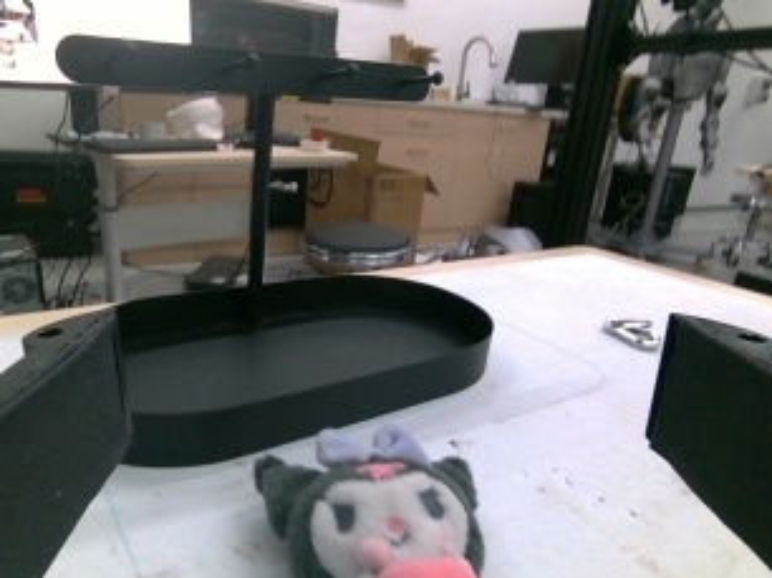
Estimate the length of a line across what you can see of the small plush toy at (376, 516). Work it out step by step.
Actual span ≈ 7.5 cm
Edge pixels: (268, 516), (473, 516)
Span in the image = 473 - 268 = 205 px
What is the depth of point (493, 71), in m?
3.447
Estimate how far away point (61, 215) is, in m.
2.552
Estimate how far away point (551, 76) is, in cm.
328.9
